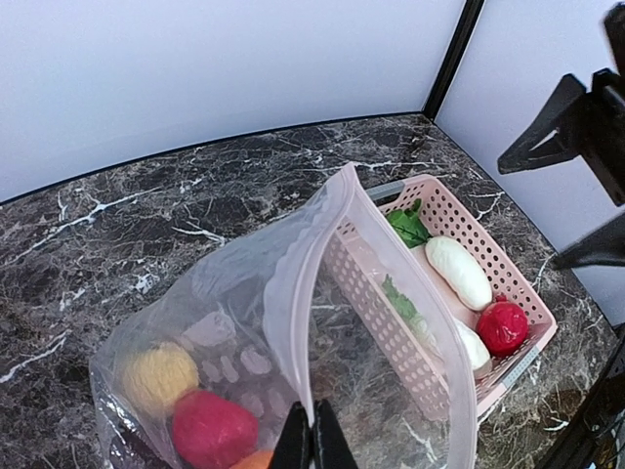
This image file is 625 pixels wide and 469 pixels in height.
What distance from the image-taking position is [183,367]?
261mm

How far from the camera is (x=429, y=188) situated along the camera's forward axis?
1.582 ft

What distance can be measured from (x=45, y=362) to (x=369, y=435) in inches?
15.21

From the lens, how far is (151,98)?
0.483 m

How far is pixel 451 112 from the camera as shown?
0.789 meters

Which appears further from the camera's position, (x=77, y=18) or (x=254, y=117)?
(x=254, y=117)

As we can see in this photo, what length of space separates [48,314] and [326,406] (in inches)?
16.50

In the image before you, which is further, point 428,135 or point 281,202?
point 428,135

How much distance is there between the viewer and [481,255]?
17.11 inches

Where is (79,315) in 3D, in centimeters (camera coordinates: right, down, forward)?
(-27.9, 9.8, 34.4)

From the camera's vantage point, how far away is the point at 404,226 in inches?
19.42

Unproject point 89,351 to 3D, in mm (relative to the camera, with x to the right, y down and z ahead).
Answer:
(-251, 135, 321)

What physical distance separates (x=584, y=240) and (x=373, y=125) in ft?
2.050

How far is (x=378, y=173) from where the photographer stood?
594 millimetres

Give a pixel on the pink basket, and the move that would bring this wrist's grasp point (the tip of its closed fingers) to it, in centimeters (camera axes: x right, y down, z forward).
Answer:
(508, 371), offset (22.4, 9.7, 21.2)

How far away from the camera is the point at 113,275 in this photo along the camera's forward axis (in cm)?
38.8

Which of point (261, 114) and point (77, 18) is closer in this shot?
point (77, 18)

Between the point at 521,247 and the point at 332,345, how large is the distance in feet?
1.393

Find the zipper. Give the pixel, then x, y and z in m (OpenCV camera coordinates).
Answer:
(305, 283), at (0.000, 0.014, 0.098)
